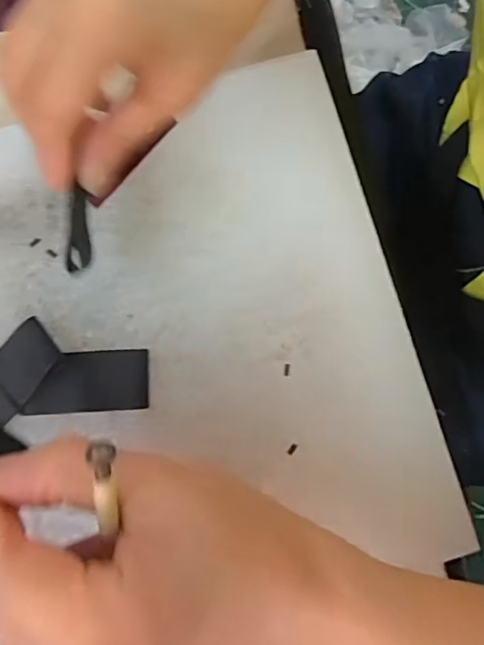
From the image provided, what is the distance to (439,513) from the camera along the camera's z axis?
26.5 centimetres

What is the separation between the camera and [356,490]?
26.3 cm

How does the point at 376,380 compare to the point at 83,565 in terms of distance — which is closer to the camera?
the point at 83,565

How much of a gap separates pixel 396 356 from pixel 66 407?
157 mm

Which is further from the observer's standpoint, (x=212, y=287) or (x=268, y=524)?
(x=212, y=287)

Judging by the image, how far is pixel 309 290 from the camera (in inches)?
10.17

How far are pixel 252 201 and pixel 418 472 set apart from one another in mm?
151

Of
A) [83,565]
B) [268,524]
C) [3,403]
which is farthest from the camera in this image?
[3,403]

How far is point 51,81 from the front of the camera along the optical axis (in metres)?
0.169

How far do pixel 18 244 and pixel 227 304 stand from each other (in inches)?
4.24

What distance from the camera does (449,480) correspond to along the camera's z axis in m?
0.265

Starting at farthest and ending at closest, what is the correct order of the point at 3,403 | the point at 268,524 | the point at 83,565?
the point at 3,403 → the point at 268,524 → the point at 83,565

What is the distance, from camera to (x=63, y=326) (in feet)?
0.841

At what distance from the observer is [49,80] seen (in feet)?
0.556

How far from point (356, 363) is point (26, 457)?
14.9cm

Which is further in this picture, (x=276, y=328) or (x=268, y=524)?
(x=276, y=328)

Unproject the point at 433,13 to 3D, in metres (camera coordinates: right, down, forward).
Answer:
(0.433, -0.693, 1.032)

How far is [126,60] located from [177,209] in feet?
0.316

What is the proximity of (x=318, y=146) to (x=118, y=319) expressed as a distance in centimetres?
13.3

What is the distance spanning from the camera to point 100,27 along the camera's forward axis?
0.156 metres

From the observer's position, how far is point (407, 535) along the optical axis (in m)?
0.265

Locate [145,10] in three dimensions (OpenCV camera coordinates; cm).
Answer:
(-3.3, -10.6, 15.7)

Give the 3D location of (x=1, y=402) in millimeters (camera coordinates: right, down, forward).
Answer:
(-108, 32, 247)
